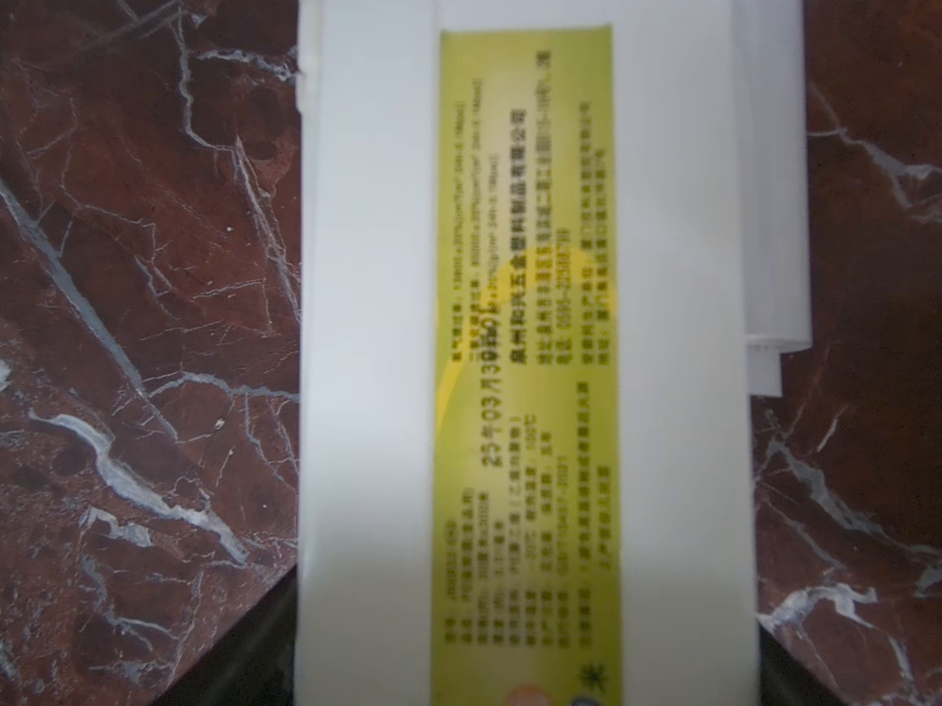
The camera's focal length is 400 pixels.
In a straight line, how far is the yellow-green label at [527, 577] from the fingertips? 3.5 centimetres.
